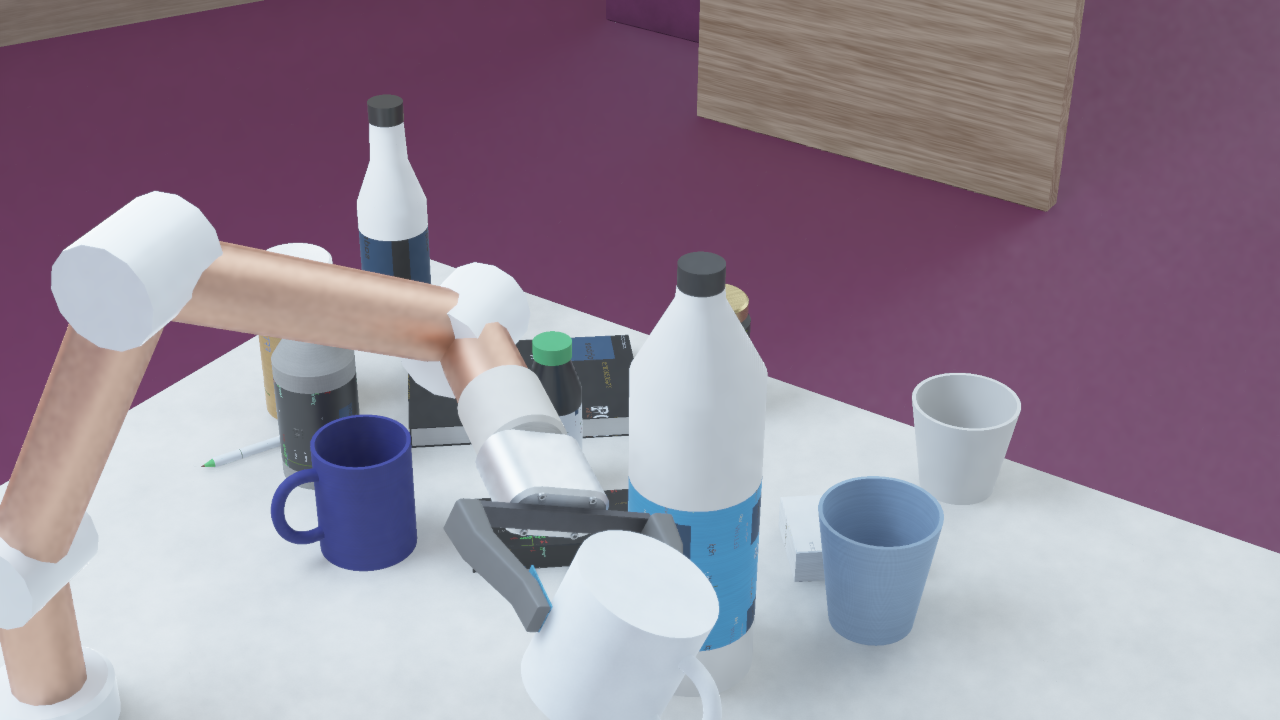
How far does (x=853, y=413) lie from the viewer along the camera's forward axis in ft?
5.100

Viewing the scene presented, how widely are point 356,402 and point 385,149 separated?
0.766ft

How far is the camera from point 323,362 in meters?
1.399

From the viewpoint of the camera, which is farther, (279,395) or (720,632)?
(279,395)

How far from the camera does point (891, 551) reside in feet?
4.054

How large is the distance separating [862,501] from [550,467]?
329 mm

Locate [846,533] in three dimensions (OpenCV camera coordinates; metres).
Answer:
(0.149, 0.125, 1.318)

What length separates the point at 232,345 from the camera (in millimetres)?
2862

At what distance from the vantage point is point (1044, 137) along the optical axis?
3227 mm

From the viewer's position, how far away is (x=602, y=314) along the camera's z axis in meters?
2.958

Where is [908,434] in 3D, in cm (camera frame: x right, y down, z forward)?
(22.4, 6.2, 152.8)

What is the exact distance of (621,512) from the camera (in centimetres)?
107.8

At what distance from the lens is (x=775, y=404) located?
1.566 m

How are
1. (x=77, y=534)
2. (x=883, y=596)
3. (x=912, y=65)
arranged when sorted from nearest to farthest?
(x=77, y=534) → (x=883, y=596) → (x=912, y=65)

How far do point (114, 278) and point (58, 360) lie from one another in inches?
3.81

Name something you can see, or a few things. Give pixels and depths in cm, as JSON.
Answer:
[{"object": "mug", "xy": [357, 497], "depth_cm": 132.7}]

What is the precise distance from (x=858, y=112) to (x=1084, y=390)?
2.843ft

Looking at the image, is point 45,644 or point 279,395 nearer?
point 45,644
